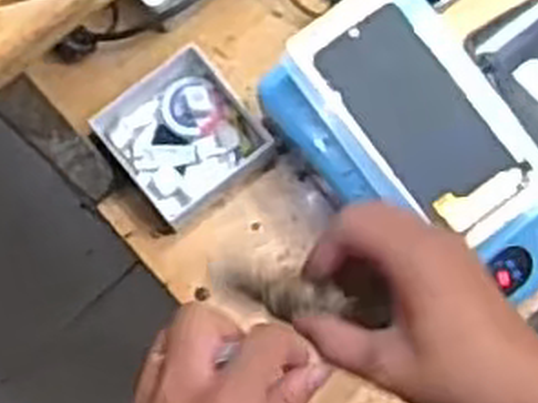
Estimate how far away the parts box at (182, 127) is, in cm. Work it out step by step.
Edges: (137, 82), (226, 194)
Actual size ≈ 11.4 cm
Size in the image = √((226 − 137)² + (194 − 82)²) = 143 px
Focal length ≈ 1080 px
Depth = focal length × actual size / size in the image = 1080 × 11.4 / 143 = 86.1 cm
